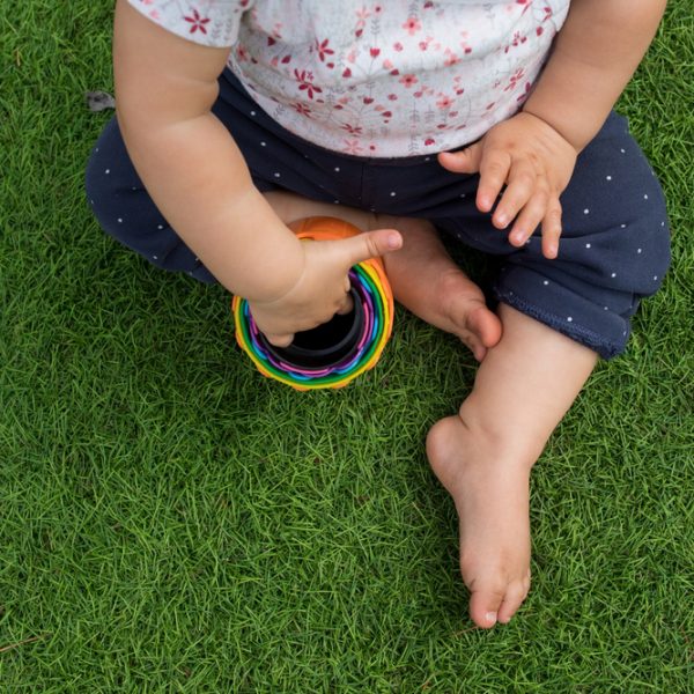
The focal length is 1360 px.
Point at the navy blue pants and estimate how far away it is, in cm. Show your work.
Pixel: (438, 196)
Opposite edges: (91, 163), (665, 251)
Apparent size = √((665 − 91)² + (251 − 163)²) = 581 px
Real size ≈ 31.3 cm
Depth = focal length × real size ÷ apparent size = 1360 × 31.3 ÷ 581 = 73.3 cm
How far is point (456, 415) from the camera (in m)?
0.780
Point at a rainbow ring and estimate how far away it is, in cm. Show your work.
Pixel: (331, 338)
Opposite edges: (280, 379), (379, 259)
Apparent size = √((379 − 280)² + (379 − 259)²) = 156 px
Real size ≈ 8.7 cm
Depth = focal length × real size ÷ apparent size = 1360 × 8.7 ÷ 156 = 75.8 cm
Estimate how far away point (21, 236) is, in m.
0.814
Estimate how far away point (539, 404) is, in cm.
75.1
